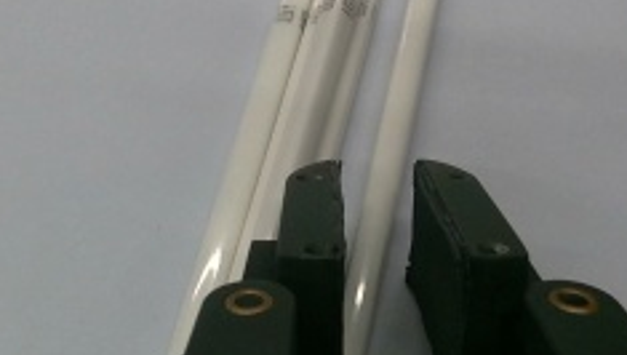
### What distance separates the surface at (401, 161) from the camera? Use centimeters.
12.0 centimeters.

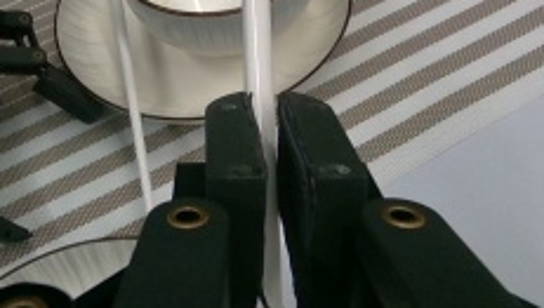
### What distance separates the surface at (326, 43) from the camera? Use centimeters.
28.7 centimeters.

